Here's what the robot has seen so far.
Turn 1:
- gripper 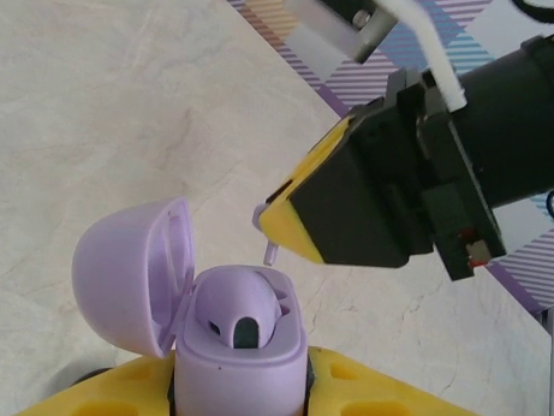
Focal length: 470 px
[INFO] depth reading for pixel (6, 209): 27 cm
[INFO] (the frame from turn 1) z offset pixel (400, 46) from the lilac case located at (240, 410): 58 cm
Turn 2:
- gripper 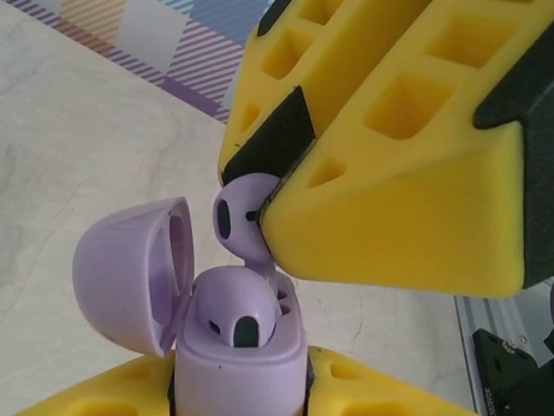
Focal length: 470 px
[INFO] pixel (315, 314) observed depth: 41 cm
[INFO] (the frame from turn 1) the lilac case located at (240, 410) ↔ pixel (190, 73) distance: 46 cm
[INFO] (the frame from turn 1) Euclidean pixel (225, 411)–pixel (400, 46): 65 cm
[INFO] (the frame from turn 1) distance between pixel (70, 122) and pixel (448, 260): 29 cm
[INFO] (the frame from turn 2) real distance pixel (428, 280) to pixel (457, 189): 2 cm
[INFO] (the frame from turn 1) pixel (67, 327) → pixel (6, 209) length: 8 cm
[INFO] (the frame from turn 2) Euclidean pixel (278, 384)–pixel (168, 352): 3 cm
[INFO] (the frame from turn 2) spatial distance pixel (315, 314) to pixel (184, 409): 36 cm
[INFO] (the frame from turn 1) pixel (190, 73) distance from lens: 48 cm
